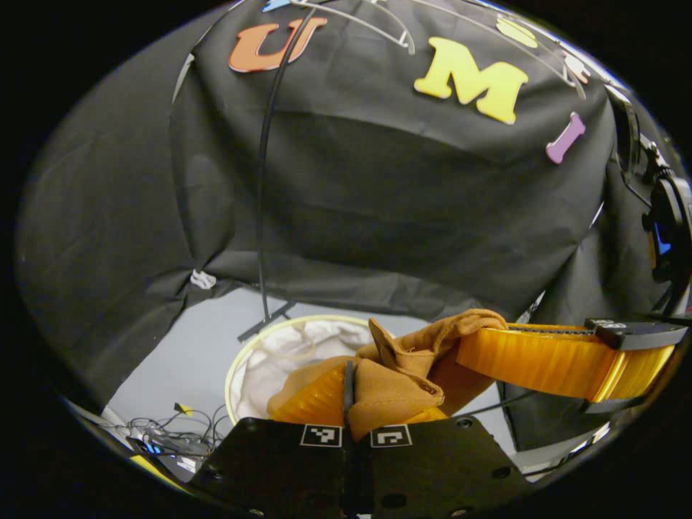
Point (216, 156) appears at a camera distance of 62.9 centimeters.
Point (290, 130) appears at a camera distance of 54.8 centimeters.
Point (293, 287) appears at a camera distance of 86.8 centimeters.
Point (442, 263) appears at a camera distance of 80.9 centimeters.
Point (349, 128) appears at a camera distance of 53.2 centimeters.
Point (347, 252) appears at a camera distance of 80.5 centimeters.
